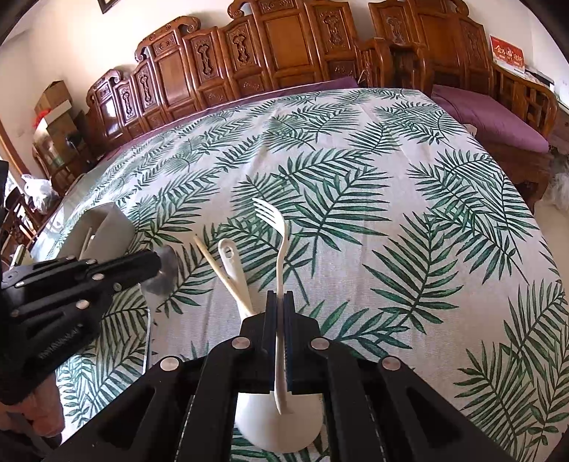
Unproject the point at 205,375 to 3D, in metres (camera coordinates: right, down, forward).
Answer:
(-0.025, 0.045, 0.058)

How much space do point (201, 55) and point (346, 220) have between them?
4.397 ft

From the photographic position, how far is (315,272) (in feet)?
0.57

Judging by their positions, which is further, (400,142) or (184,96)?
(184,96)

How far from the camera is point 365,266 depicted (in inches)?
6.52

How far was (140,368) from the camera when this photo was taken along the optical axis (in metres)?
0.14

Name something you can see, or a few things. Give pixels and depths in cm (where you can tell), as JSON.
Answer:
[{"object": "fork", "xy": [280, 247]}, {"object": "worktop", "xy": [410, 222], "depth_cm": 18.2}, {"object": "ladle", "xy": [236, 277], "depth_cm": 17.8}]

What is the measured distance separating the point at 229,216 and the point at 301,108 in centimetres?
31.3

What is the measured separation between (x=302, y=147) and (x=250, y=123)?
0.18m

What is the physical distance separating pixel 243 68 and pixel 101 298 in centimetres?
126.7

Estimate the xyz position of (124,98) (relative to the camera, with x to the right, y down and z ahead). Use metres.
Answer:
(-1.130, -0.978, 1.124)

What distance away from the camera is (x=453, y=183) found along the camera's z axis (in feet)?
0.65

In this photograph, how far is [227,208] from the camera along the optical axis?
25.1 centimetres

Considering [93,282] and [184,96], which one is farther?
[184,96]

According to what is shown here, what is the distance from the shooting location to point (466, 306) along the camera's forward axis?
12.0cm

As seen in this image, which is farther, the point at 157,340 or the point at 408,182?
the point at 408,182

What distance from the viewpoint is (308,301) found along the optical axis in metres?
0.16

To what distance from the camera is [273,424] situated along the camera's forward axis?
0.09m
